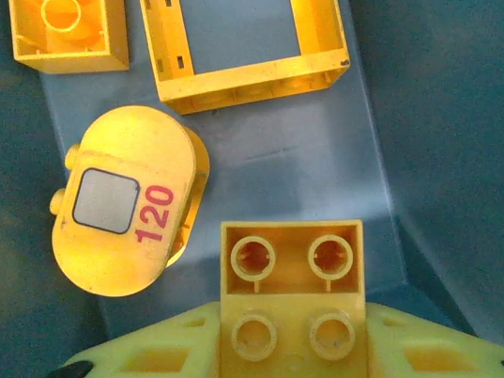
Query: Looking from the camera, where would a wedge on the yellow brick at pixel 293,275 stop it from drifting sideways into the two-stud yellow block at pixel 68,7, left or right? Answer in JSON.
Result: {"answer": "left"}
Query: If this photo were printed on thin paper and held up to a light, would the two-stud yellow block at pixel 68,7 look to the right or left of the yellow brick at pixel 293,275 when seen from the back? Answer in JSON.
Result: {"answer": "right"}
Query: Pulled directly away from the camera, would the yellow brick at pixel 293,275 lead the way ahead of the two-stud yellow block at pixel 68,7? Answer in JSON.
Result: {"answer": "no"}
